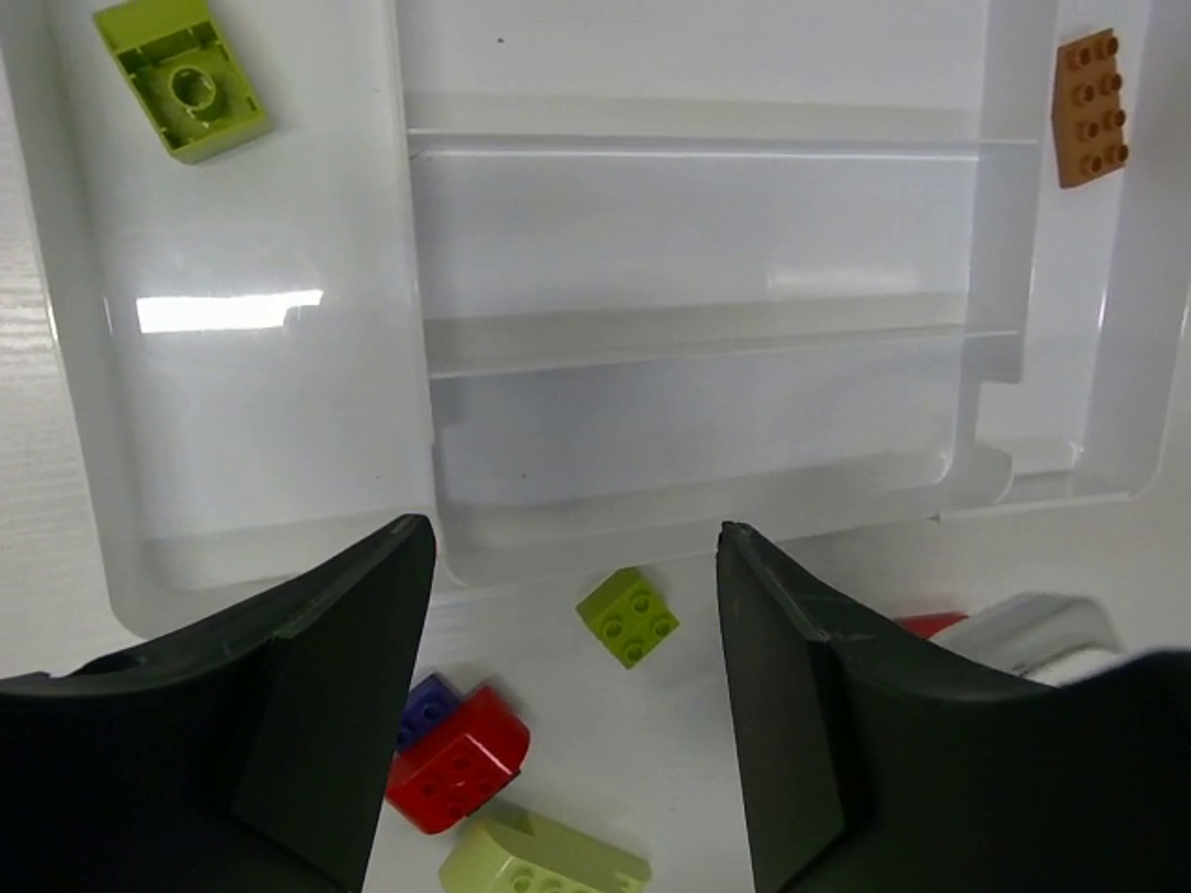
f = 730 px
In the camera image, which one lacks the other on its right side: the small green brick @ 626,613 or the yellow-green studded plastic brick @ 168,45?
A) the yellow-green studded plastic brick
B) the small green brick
B) the small green brick
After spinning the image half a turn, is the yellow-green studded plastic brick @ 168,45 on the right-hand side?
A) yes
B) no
A) yes
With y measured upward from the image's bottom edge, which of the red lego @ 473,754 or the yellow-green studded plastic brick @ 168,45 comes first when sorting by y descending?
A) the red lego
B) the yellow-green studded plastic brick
B) the yellow-green studded plastic brick
